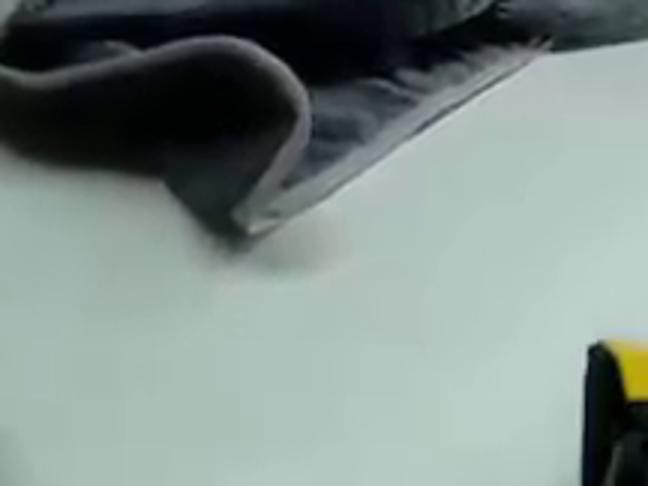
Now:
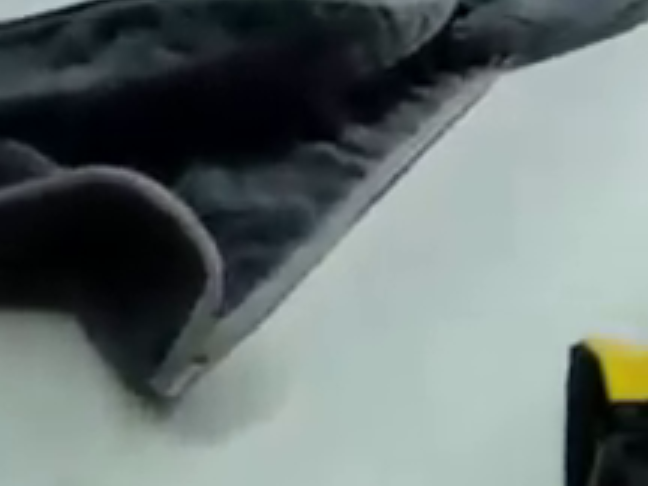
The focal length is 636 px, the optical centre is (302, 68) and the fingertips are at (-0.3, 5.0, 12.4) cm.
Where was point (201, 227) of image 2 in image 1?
[298, 84]
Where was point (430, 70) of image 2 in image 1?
[476, 40]
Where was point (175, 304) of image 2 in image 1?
[265, 152]
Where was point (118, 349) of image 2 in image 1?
[205, 191]
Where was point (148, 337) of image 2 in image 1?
[238, 172]
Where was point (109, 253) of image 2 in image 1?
[208, 114]
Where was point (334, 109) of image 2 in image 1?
[392, 53]
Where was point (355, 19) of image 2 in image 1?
out of view
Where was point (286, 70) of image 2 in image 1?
[355, 14]
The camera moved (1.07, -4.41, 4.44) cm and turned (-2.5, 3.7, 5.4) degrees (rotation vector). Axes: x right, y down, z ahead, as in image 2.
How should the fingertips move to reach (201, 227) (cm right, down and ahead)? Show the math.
Match in image 1: (298, 84)
Lens distortion: small
Without the rotation = (298, 84) rotated by (2.5, -3.7, -5.4) degrees = (257, 59)
Parallax in y = 59 − 227 = -168 px
Pixels from centre = 59 − 68 = -9 px
Depth = (focal length × move down − pixels from centre × move ahead) / parallax = (636 × (-4.41) − (-9) × 4.44) / (-168) = (-2804.76 − (-39.96)) / (-168) = -2764.8 / (-168) = 16.5 cm
Right of the camera = (x − centre x) × depth / focal length = (201 − 302) × 16.5 / 636 = -2.6 cm
Down from the camera = (y − centre y) × depth / focal length = (227 − 68) × 16.5 / 636 = 4.1 cm
Offset = (right, down, depth) − fingertips = (-2.6, 4.1, 16.5) − (-0.3, 5.0, 12.4) = (-2.3, -0.9, 4.1) cm
Is that point where the fingertips would close? no
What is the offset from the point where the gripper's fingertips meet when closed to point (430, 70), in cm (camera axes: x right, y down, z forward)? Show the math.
Match in image 1: (476, 40)
Lens distortion: small
Without the rotation = (476, 40) rotated by (2.5, -3.7, -5.4) degrees = (428, -1)
Parallax in y = -1 − 70 = -71 px
Pixels from centre = -1 − 68 = -69 px
Depth = (focal length × move down − pixels from centre × move ahead) / parallax = (636 × (-4.41) − (-69) × 4.44) / (-71) = (-2804.76 − (-306.36)) / (-71) = -2498.4 / (-71) = 35.2 cm
Right of the camera = (x − centre x) × depth / focal length = (430 − 302) × 35.2 / 636 = 7.1 cm
Down from the camera = (y − centre y) × depth / focal length = (70 − 68) × 35.2 / 636 = 0.1 cm
Offset = (right, down, depth) − fingertips = (7.1, 0.1, 35.2) − (-0.3, 5.0, 12.4) = (7.4, -4.9, 22.8) cm
Is that point where the fingertips would close? no
